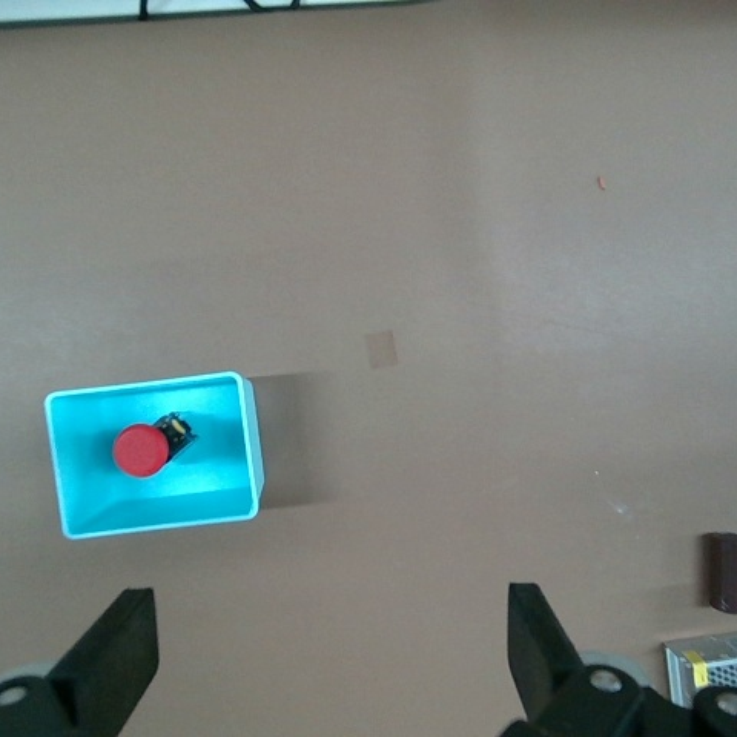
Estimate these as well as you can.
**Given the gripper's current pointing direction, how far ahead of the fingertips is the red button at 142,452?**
25.5 cm

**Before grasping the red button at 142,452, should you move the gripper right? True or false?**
False

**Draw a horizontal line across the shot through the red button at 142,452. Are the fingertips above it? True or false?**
False

